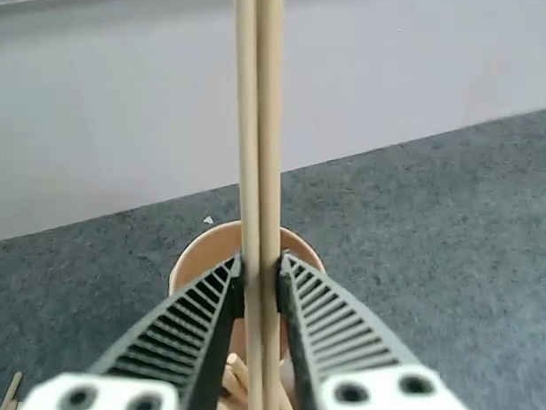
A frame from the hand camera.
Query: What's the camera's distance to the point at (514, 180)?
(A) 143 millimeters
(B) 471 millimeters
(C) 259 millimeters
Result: (B) 471 millimeters
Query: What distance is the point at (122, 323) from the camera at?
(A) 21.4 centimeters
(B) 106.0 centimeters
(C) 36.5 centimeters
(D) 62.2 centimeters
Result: (C) 36.5 centimeters
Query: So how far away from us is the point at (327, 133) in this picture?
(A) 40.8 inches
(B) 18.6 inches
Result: (B) 18.6 inches
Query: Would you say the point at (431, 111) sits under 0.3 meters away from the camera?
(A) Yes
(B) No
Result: (B) No
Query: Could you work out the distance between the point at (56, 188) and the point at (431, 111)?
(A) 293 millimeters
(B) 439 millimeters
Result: (B) 439 millimeters
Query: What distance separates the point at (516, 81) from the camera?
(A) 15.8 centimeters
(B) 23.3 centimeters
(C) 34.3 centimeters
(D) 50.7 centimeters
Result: (D) 50.7 centimeters
